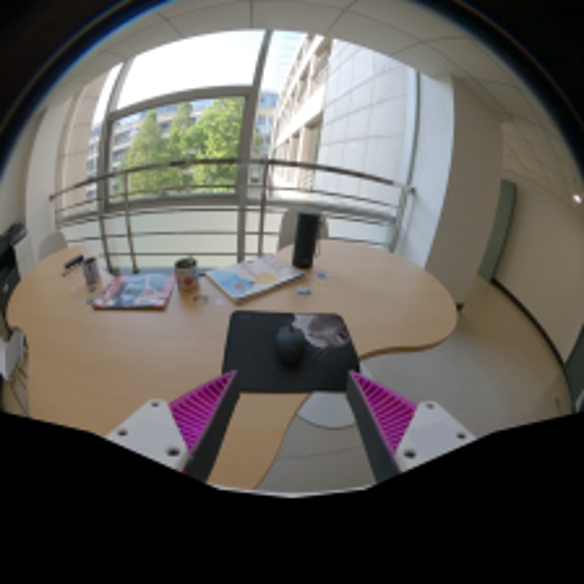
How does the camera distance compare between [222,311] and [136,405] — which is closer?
[136,405]

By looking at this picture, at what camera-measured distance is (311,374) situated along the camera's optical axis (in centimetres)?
44.8

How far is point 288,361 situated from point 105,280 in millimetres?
735

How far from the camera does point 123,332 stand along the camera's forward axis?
45.6cm

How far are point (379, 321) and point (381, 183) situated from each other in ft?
5.707

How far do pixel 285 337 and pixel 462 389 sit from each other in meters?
1.634

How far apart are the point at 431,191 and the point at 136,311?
216.2cm

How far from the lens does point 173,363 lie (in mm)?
417

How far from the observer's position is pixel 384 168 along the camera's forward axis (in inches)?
84.79

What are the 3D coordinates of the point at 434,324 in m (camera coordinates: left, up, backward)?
(-0.465, -0.109, -0.639)

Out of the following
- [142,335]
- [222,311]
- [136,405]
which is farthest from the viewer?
[222,311]

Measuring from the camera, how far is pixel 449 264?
1800 mm

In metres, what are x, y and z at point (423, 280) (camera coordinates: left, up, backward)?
(-0.603, 0.051, -0.925)

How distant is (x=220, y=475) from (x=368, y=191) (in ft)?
7.366

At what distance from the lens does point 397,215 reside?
2011 mm

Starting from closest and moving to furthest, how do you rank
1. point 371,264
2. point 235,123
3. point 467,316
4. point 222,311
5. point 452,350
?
point 222,311 < point 371,264 < point 235,123 < point 452,350 < point 467,316

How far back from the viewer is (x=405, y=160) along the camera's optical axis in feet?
5.837

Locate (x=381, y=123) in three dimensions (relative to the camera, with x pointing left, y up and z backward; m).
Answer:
(-1.085, 2.028, -2.029)

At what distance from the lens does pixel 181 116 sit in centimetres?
128.3

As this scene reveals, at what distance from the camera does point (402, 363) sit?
1.469 metres

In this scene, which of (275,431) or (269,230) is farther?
(269,230)

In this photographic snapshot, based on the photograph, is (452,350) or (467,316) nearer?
(452,350)

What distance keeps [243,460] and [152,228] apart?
2.091 m
